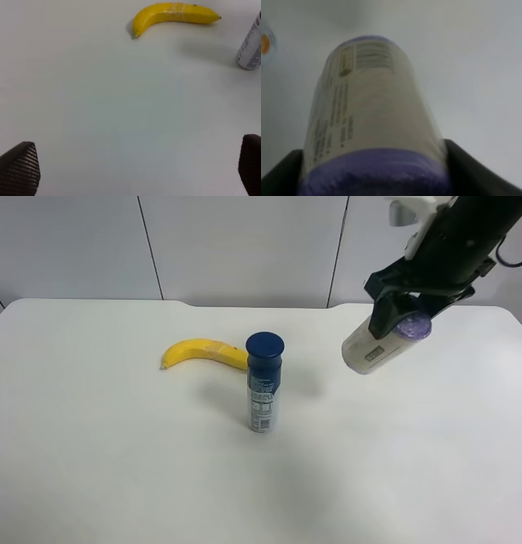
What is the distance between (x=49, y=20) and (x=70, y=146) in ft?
0.91

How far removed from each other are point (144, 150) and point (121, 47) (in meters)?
0.21

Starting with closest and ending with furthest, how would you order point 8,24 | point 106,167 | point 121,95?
point 106,167, point 121,95, point 8,24

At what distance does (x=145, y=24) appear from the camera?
473mm

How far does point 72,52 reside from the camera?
0.46 metres

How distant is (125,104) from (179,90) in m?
0.10

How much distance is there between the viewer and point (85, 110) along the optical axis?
0.40 metres

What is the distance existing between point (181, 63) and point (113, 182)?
24.2 cm

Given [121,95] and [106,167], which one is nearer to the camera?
[106,167]

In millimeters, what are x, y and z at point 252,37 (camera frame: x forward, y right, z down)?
(401, 192, -97)

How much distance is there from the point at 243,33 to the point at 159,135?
0.29 meters

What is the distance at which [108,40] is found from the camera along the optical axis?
48.0 centimetres

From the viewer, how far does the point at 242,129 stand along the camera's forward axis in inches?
15.22

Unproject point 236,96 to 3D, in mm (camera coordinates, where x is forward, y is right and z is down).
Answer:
(420, 175, -3)

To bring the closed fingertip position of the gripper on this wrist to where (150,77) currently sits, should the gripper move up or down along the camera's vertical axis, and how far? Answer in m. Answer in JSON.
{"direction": "up", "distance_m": 0.064}

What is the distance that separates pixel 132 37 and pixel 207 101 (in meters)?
0.19

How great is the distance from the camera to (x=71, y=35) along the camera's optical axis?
48.3cm

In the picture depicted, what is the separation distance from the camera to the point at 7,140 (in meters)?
0.37

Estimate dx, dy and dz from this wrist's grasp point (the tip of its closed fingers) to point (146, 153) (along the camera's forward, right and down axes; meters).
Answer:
(0.241, 0.017, 0.052)

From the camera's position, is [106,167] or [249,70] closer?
[106,167]

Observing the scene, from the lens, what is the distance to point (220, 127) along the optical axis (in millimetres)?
387

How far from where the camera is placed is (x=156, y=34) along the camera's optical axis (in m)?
0.49

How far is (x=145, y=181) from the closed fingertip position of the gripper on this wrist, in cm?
23.6

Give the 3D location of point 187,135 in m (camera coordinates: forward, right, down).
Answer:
(0.378, 0.085, 0.056)

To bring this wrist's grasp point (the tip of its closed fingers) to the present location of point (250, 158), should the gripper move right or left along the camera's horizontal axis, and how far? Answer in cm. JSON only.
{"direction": "right", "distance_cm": 4.9}

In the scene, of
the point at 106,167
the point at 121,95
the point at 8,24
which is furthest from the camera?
the point at 8,24
